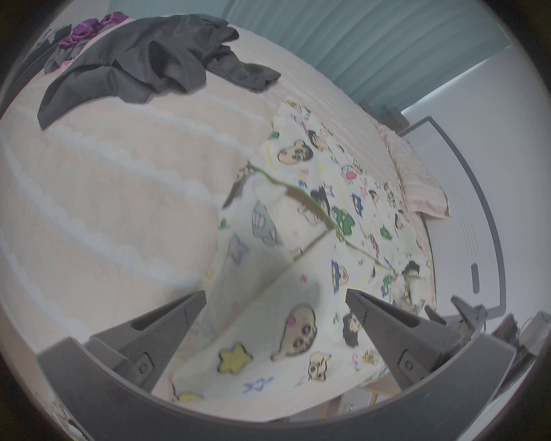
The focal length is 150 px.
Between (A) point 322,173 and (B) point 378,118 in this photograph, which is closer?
(A) point 322,173

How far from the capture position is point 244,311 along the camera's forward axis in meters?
0.10

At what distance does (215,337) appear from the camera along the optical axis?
85 millimetres

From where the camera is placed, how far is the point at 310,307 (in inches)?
4.56

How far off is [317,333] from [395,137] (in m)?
1.14

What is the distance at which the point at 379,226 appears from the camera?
28.6 cm

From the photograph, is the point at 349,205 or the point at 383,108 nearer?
the point at 349,205

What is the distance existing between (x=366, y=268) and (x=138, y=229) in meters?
0.28

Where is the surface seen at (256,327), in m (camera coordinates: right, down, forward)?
(-0.013, 0.074, 0.089)

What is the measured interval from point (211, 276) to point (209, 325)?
3.8 cm

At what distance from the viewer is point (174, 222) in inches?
4.36

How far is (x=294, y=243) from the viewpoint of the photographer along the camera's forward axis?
0.15 meters

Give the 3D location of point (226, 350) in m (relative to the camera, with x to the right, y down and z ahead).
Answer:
(-0.030, 0.081, 0.072)

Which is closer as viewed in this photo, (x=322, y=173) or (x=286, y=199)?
(x=286, y=199)

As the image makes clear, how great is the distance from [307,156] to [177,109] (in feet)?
0.59

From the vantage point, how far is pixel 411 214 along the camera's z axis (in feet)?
1.85

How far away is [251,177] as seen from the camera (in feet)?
0.52

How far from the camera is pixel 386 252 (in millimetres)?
269

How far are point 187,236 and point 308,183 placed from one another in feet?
0.43

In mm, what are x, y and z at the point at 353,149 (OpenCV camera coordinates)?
(223, -201, 365)

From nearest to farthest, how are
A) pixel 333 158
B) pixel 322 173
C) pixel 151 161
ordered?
pixel 151 161
pixel 322 173
pixel 333 158

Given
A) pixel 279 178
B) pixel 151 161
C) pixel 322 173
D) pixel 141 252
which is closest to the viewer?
pixel 141 252

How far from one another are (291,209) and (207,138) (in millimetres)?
126
